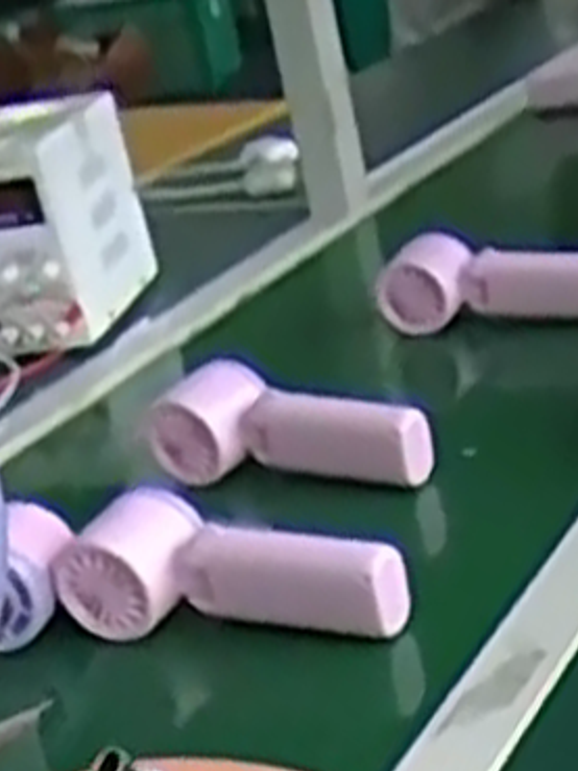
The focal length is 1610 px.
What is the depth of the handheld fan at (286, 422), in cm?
91.0
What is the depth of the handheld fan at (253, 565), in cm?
74.3
